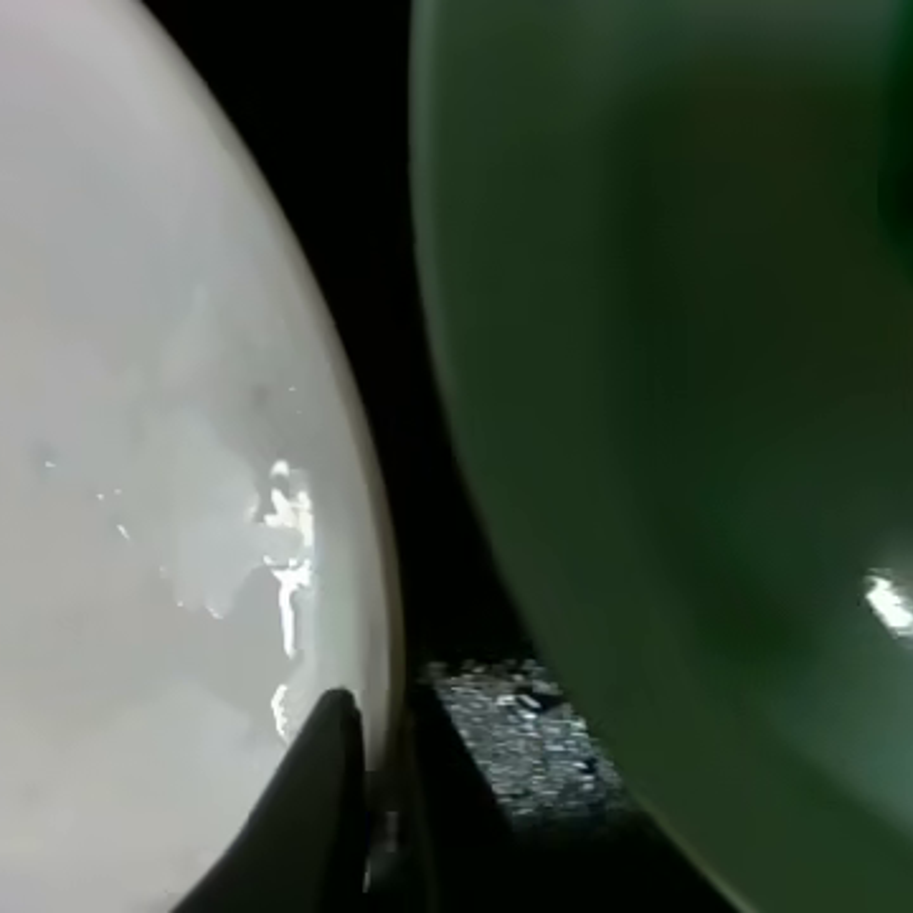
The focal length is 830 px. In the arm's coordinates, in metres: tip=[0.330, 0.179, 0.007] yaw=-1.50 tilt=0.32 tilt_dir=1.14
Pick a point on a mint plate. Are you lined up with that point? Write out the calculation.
Mint plate: pixel (754, 381)
Spot straight below the gripper: (376, 723)
Gap right in the picture ~ 0.036 m
Gap up in the picture ~ 0.046 m
Picture right, in the arm's axes = (cos(yaw), sin(yaw)) = (cos(-1.50), sin(-1.50)) = (0.071, -0.997)
Picture up, in the arm's axes = (-sin(yaw), cos(yaw)) = (0.997, 0.071)
Move = gap right * picture right + gap up * picture up = 0.036 * (0.071, -0.997) + 0.046 * (0.997, 0.071) = (0.048, -0.033) m
New position = tip + move = (0.330, 0.179) + (0.048, -0.033) = (0.378, 0.146) m
Length of the move = sqrt(0.048**2 + (-0.033)**2) = 0.058 m
Lined up (within 0.02 m)? 0.058 >= 0.02, so no
